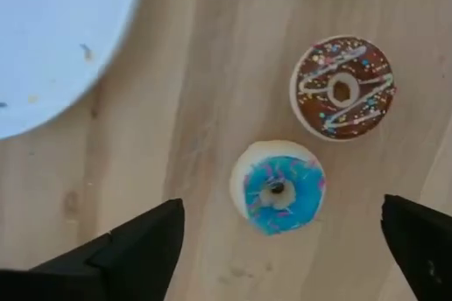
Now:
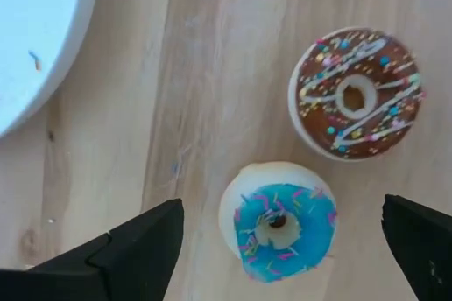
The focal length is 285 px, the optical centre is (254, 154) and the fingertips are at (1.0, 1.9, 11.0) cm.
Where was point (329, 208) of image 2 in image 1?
[319, 176]
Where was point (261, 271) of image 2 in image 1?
[263, 226]
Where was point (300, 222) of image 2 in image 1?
[296, 187]
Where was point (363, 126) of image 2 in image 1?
[348, 113]
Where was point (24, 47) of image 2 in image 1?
[77, 40]
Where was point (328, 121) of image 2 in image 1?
[320, 108]
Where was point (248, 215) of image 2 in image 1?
[255, 180]
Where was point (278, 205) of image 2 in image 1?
[278, 173]
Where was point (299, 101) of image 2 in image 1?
[298, 91]
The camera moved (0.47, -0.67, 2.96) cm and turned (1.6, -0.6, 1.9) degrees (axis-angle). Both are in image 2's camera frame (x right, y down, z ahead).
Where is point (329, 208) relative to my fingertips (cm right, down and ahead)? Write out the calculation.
In image 1: (319, 176)
Lens distortion: small
With the camera's turn undone = (319, 176) rotated by (-1.6, 0.6, -1.9) degrees = (323, 182)
Disparity in y = 182 - 208 = -26 px
Pixels from centre = 182 - 154 = 28 px
Depth = (focal length * move down - pixels from centre * move ahead) / disparity = (285 * (-0.67) - 28 * 2.96) / (-26) = (-190.95 - 82.88) / (-26) = -273.83 / (-26) = 10.5 cm
Right of the camera = (x - centre x) * depth / focal length = (329 - 254) * 10.5 / 285 = 2.8 cm
Down from the camera = (y - centre y) * depth / focal length = (208 - 154) * 10.5 / 285 = 2.0 cm
Offset = (right, down, depth) - fingertips = (2.8, 2.0, 10.5) - (1.0, 1.9, 11.0) = (1.8, 0.1, -0.5) cm
If I closed now, would that point be between the fingertips? yes
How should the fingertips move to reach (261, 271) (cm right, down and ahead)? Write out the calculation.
In image 1: (263, 226)
Lens distortion: small
With the camera's turn undone = (263, 226) rotated by (-1.6, 0.6, -1.9) degrees = (269, 234)
Disparity in y = 234 - 271 = -37 px
Pixels from centre = 234 - 154 = 80 px
Depth = (focal length * move down - pixels from centre * move ahead) / disparity = (285 * (-0.67) - 80 * 2.96) / (-37) = (-190.95 - 236.8) / (-37) = -427.75 / (-37) = 11.6 cm
Right of the camera = (x - centre x) * depth / focal length = (261 - 254) * 11.6 / 285 = 0.3 cm
Down from the camera = (y - centre y) * depth / focal length = (271 - 154) * 11.6 / 285 = 4.8 cm
Offset = (right, down, depth) - fingertips = (0.3, 4.8, 11.6) - (1.0, 1.9, 11.0) = (-0.7, 2.9, 0.6) cm
If I closed now, would that point be between the fingertips? no
